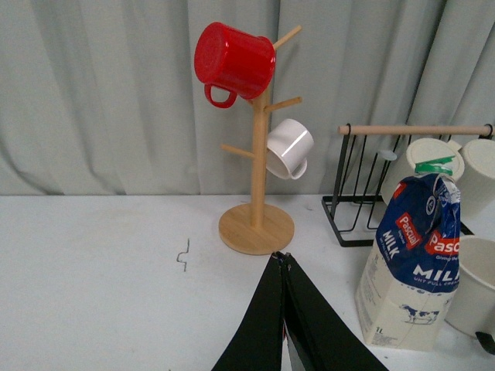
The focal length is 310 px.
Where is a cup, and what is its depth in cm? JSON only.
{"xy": [476, 286], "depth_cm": 32.8}
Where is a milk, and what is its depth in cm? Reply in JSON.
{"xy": [410, 266], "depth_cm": 27.4}
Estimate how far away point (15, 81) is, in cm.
45.2
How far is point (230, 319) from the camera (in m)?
0.376
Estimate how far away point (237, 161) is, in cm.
54.9
